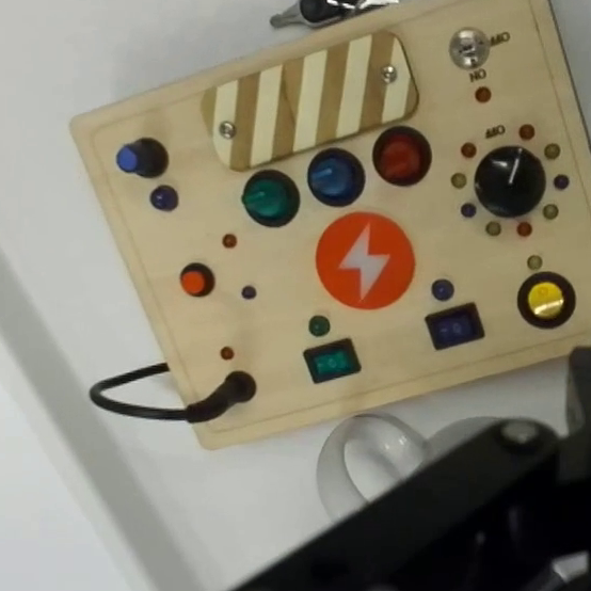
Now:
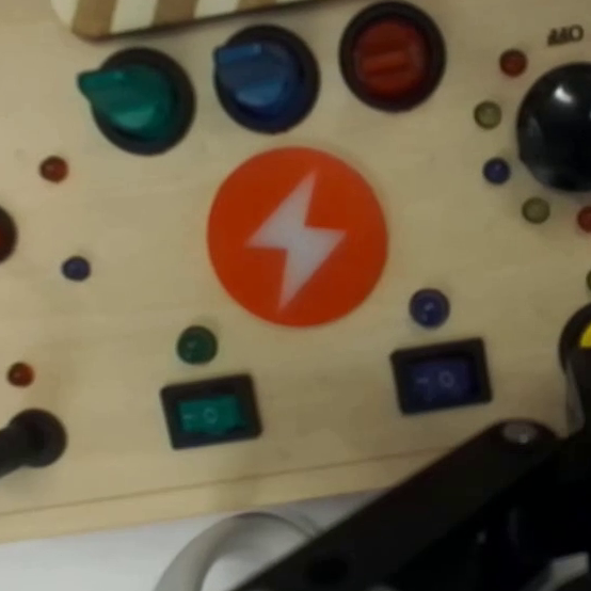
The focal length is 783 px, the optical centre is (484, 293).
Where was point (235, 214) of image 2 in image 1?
[329, 253]
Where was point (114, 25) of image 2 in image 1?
[251, 161]
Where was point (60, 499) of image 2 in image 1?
[257, 419]
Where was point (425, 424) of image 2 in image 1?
[449, 354]
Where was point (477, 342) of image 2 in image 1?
[472, 305]
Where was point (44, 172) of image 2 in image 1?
[224, 243]
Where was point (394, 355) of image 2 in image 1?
[426, 318]
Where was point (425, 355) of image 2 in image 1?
[443, 316]
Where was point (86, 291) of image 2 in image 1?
[255, 304]
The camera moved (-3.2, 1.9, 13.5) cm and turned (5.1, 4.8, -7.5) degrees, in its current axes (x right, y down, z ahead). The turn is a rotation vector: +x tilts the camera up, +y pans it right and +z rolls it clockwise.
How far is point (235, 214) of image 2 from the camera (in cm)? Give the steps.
Match in image 1: (329, 253)
Lens distortion: small
With the camera's turn undone = (329, 253) rotated by (-5.1, -4.8, 7.5) degrees = (262, 298)
Shift in y = 298 - 214 = 84 px
Pixels from centre = 298 - 293 = 5 px
Depth = (focal length * move down - pixels from centre * move ahead) / shift = (783 * 1.9 - 5 * 13.5) / 84 = (1487.7 - 67.5) / 84 = 1420.2 / 84 = 16.9 cm
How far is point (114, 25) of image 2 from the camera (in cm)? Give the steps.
Match in image 1: (251, 161)
Lens distortion: small
With the camera's turn undone = (251, 161) rotated by (-5.1, -4.8, 7.5) degrees = (196, 195)
Shift in y = 195 - 25 = 170 px
Pixels from centre = 195 - 293 = -98 px
Depth = (focal length * move down - pixels from centre * move ahead) / shift = (783 * 1.9 - (-98) * 13.5) / 170 = (1487.7 - (-1323)) / 170 = 2810.7 / 170 = 16.5 cm
